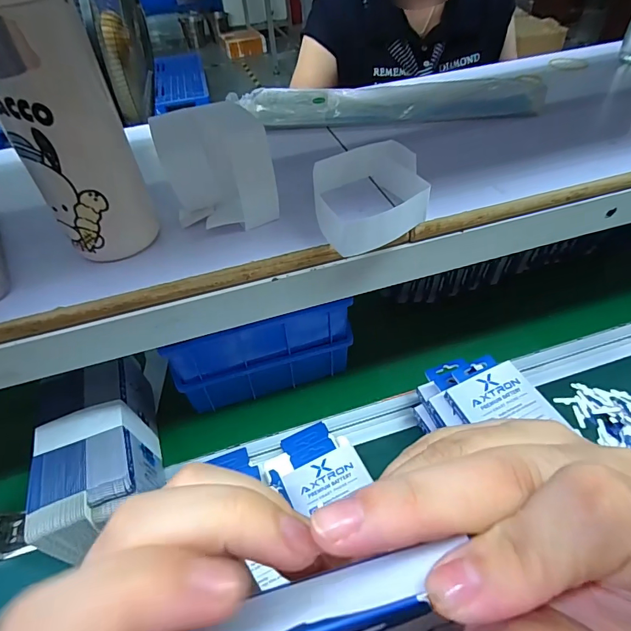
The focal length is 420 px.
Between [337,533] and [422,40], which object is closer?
[337,533]

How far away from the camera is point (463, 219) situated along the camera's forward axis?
32.5 cm

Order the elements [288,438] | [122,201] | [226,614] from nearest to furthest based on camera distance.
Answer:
1. [226,614]
2. [122,201]
3. [288,438]

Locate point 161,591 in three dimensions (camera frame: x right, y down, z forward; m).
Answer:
(-0.029, 0.052, 0.078)

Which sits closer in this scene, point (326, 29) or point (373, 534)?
point (373, 534)

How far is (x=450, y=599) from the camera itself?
0.091 m

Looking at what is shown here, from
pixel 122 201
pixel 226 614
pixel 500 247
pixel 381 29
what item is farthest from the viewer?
pixel 381 29

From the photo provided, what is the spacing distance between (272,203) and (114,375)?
0.243 metres

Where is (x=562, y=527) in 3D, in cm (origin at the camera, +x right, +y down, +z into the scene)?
(5.0, 4.3, 8.6)

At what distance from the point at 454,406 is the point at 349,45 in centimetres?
73.6

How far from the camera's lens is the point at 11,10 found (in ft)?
0.652

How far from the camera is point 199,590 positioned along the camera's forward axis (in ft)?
0.268

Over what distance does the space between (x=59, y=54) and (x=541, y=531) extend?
29.5 centimetres

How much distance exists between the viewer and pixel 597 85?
21.77 inches

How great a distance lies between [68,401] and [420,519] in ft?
1.306

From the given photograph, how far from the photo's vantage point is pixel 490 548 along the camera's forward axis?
92 mm

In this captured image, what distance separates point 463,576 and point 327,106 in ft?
1.525

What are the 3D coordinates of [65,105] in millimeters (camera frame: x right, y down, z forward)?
(-141, -118, 235)

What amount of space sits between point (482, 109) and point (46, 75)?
1.349 feet

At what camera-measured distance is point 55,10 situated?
0.215 meters

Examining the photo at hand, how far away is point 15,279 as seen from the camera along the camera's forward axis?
293 millimetres

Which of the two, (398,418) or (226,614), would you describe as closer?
(226,614)

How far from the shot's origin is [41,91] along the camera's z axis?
223 millimetres
